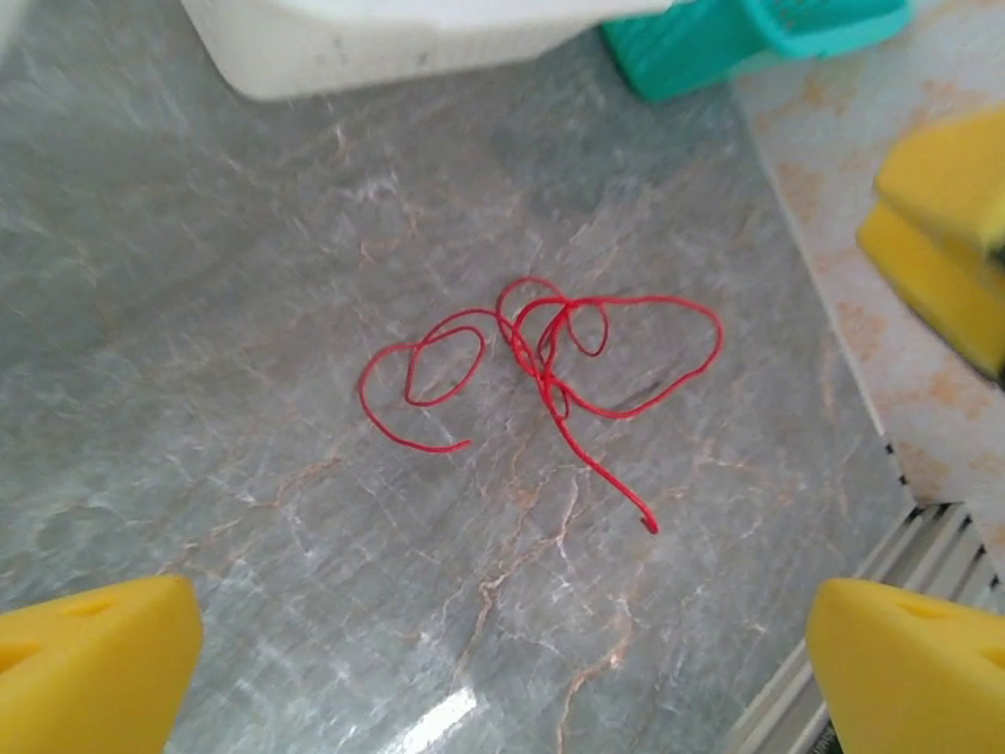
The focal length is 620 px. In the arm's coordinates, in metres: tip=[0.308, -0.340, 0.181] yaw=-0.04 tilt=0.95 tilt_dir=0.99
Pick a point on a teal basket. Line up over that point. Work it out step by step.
Teal basket: pixel (685, 47)
Where the gripper would land: (246, 595)
Gap right in the picture ≈ 0.202 m
Gap up in the picture ≈ 0.309 m
Picture right, in the arm's axes = (cos(yaw), sin(yaw)) = (cos(-0.04), sin(-0.04)) = (0.999, -0.040)
Picture up, in the arm's axes = (-sin(yaw), cos(yaw)) = (0.040, 0.999)
Move = gap right × picture right + gap up × picture up = 0.202 × (0.999, -0.040) + 0.309 × (0.040, 0.999) = (0.214, 0.301) m
New position = tip + move = (0.308, -0.340) + (0.214, 0.301) = (0.522, -0.039) m
Distance to move = √(0.214² + 0.301²) = 0.369 m
Lined up already (within 0.02 m)? 0.369 ≥ 0.02, so no
